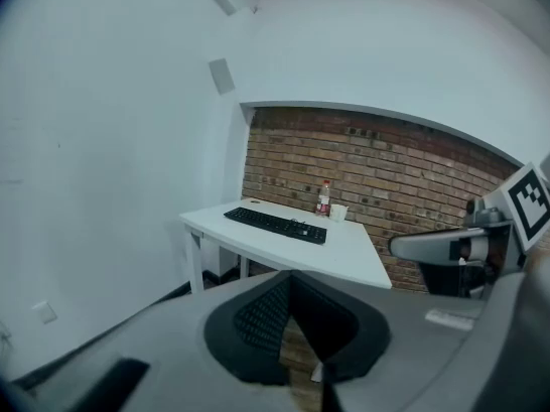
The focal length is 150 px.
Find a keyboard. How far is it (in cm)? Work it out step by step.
Position in the image: (275, 225)
Edge pixels: (226, 212), (325, 236)
Apparent size = √((325 − 226)² + (236 − 212)²) = 102 px
Actual size ≈ 43.6 cm
Distance from the camera = focal length × actual size / apparent size = 150 × 43.6 / 102 = 64.1 cm
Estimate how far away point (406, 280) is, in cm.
84.5
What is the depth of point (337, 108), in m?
0.807
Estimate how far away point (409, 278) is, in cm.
83.6
